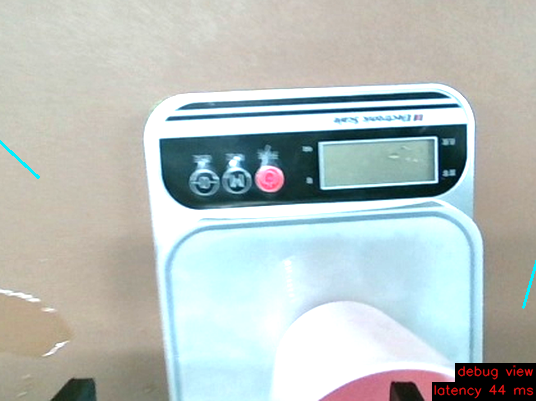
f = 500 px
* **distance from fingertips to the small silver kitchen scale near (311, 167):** 102 millimetres
